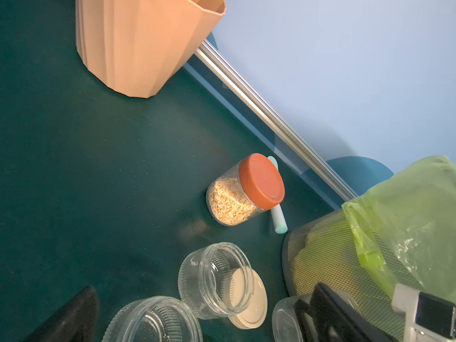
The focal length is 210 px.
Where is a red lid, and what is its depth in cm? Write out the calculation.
Pixel: (262, 183)
Edge pixels: (247, 157), (275, 205)
Size in the image = √((275 − 247)² + (205 − 157)²) = 56 px
Actual size ≈ 7.1 cm
Depth = focal length × actual size / size in the image = 210 × 7.1 / 56 = 26.6 cm
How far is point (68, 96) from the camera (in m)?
0.294
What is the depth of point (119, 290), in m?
0.232
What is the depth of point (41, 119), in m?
0.260
